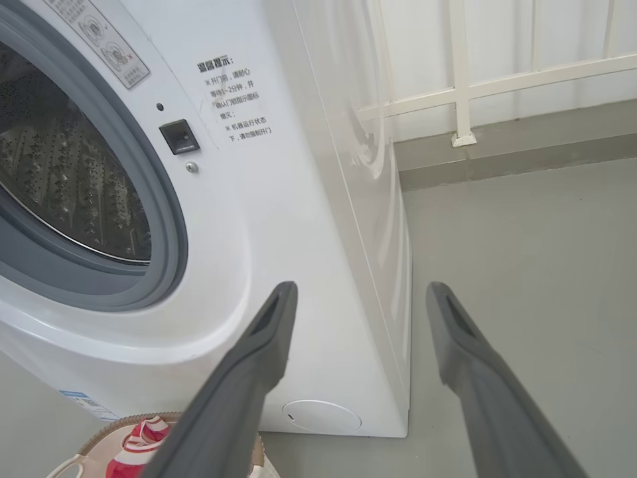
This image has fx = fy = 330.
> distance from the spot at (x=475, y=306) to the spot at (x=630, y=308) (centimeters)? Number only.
24.4
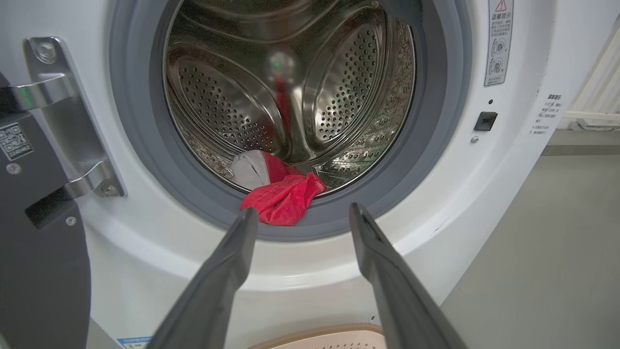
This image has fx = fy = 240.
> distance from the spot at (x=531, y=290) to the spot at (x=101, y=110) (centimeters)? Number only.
92.0
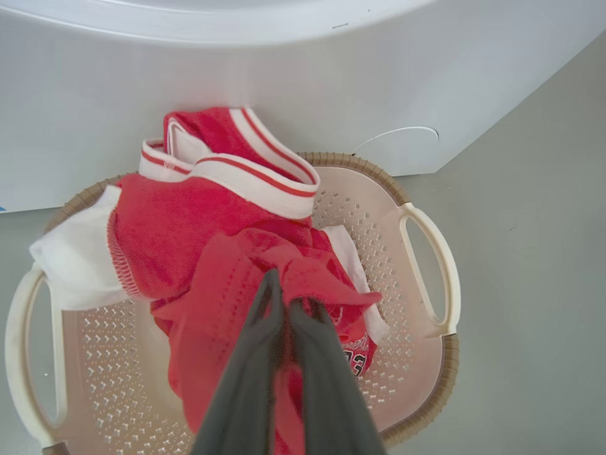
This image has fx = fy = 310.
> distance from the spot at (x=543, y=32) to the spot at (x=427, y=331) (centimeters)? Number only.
25.2
